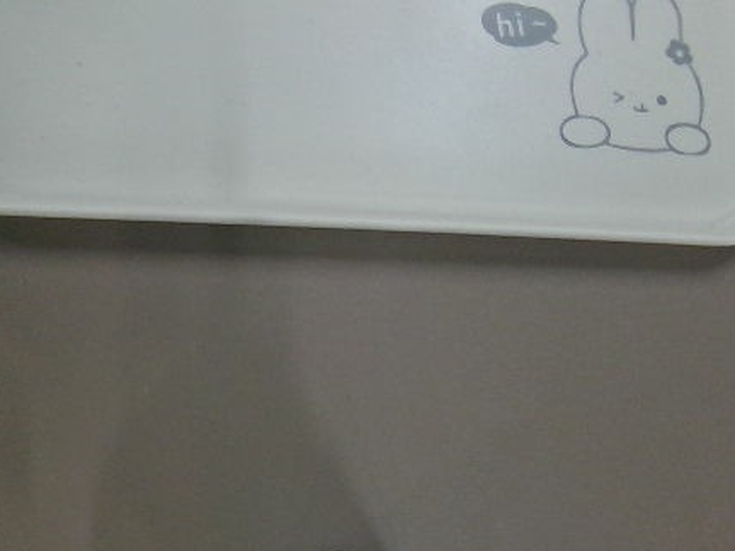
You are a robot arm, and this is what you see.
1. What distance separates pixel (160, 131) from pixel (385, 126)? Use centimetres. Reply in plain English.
Between pixel (160, 131) and pixel (385, 126), the distance is 7.4cm.
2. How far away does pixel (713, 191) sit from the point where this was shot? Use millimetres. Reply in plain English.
Pixel (713, 191) lies at roughly 295mm from the camera.
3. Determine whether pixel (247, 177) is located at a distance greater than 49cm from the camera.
no
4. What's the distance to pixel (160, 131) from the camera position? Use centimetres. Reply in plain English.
The estimated depth of pixel (160, 131) from the camera is 25.5cm.
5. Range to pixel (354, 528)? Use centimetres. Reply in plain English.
Pixel (354, 528) sits 24.7cm from the camera.
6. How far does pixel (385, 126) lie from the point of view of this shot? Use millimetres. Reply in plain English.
From the lens, pixel (385, 126) is about 272mm away.
